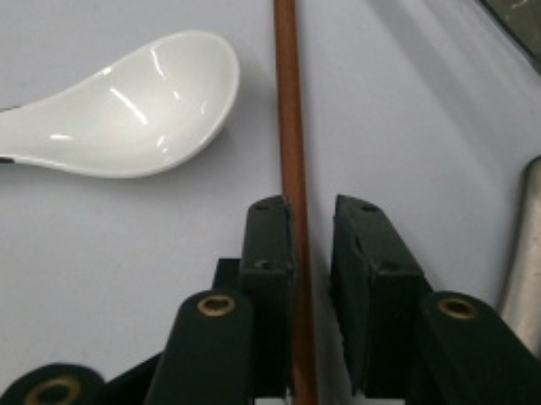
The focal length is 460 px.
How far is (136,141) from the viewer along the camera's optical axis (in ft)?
0.409

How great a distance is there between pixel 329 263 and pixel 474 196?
4.8 cm

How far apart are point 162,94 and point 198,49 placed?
0.62 inches

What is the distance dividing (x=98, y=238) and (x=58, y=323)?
0.080ft

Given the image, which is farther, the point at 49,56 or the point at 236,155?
the point at 49,56

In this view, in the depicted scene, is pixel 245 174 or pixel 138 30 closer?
pixel 245 174

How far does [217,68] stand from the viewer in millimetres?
122

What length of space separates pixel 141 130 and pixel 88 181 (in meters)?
0.025

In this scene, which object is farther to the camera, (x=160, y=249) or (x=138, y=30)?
(x=138, y=30)

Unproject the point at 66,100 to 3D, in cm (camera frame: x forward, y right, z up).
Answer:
(13.4, -6.0, 3.0)

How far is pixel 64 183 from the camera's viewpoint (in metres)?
0.136

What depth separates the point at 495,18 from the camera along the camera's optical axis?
0.466 ft

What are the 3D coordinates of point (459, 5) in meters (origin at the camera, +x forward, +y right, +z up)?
(0.146, 0.060, 0.063)

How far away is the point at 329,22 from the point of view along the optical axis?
5.86 inches

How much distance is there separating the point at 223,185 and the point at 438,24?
0.084m

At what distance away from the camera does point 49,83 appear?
0.150m

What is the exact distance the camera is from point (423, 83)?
13.7 centimetres

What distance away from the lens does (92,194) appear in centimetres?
13.4

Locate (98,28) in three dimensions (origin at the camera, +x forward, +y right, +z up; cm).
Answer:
(15.8, -5.9, 6.0)

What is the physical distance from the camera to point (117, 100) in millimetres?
130

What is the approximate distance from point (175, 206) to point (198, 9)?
0.072 m
